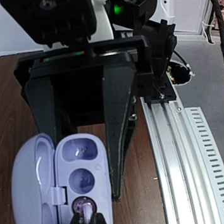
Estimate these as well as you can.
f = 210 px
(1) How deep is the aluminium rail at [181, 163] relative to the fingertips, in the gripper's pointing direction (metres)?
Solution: Roughly 0.211 metres ahead of the tips.
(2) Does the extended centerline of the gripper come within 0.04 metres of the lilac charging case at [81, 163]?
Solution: Yes.
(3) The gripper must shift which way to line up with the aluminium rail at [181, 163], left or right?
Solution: I'd say right.
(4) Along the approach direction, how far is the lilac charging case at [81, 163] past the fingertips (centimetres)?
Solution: About 2.1 centimetres.
